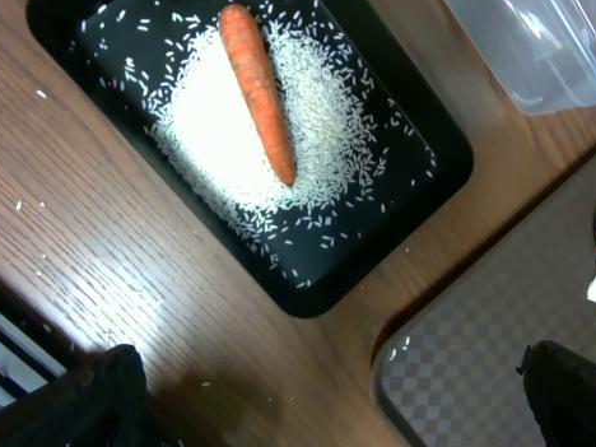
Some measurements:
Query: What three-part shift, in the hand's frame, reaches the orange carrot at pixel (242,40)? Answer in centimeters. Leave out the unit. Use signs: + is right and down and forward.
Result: [-6.1, -5.8, 23.5]
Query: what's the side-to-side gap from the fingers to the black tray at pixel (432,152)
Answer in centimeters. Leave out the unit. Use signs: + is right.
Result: 8.3
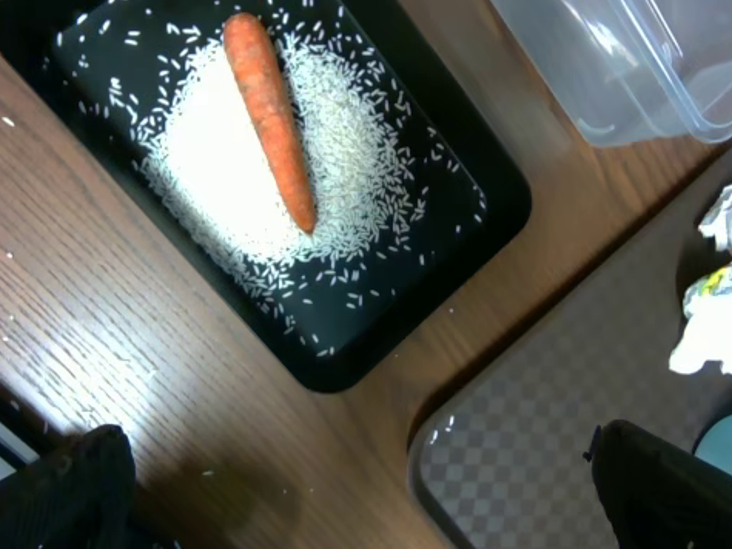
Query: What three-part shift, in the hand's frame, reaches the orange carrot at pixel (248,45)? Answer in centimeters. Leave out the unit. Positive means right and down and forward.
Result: [-6.2, -6.4, 23.6]
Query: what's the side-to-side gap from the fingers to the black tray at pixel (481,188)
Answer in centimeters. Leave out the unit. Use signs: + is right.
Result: 8.3
